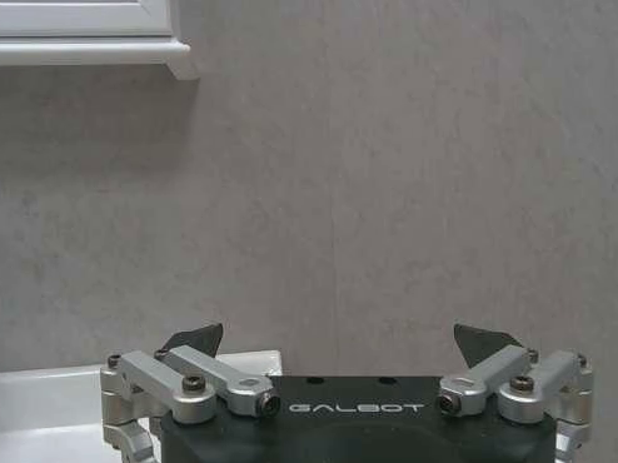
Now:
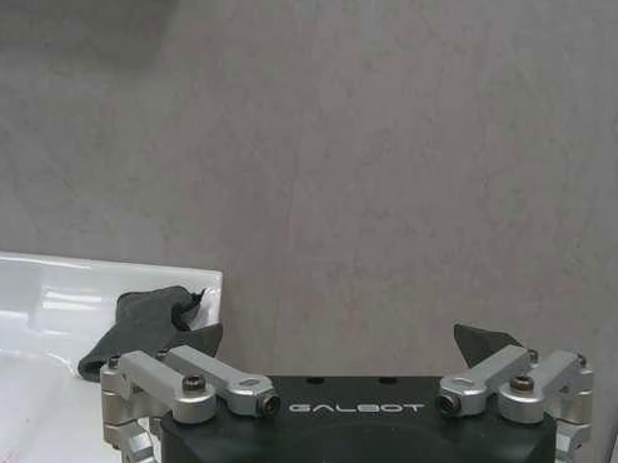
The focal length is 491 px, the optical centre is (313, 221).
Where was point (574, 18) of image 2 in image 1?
[579, 38]
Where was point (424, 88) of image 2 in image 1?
[444, 135]
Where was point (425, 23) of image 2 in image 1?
[433, 73]
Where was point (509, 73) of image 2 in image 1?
[525, 104]
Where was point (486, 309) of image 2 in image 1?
[546, 339]
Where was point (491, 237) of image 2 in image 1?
[537, 266]
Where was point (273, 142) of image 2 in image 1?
[306, 215]
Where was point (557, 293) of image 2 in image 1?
[616, 310]
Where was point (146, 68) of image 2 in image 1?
[176, 169]
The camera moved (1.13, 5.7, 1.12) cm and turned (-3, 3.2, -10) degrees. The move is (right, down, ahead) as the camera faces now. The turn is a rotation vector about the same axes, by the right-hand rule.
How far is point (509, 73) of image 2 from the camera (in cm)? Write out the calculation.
In image 1: (525, 104)
Lens distortion: small
Without the rotation = (525, 104) rotated by (3, -3.2, 10) degrees = (515, 116)
Disparity in y = 116 − 73 = 43 px
Pixels from centre = 116 − 221 = -105 px
Depth = (focal length × move down − pixels from centre × move ahead) / disparity = (491 × 5.7 − (-105) × 1.12) / 43 = (2798.7 − (-117.6)) / 43 = 2916.3 / 43 = 67.8 cm
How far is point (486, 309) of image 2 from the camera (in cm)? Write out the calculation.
In image 1: (546, 339)
Lens distortion: small
Without the rotation = (546, 339) rotated by (3, -3.2, 10) degrees = (490, 345)
Disparity in y = 345 − 309 = 36 px
Pixels from centre = 345 − 221 = 124 px
Depth = (focal length × move down − pixels from centre × move ahead) / disparity = (491 × 5.7 − 124 × 1.12) / 36 = (2798.7 − 138.88) / 36 = 2659.82 / 36 = 73.9 cm
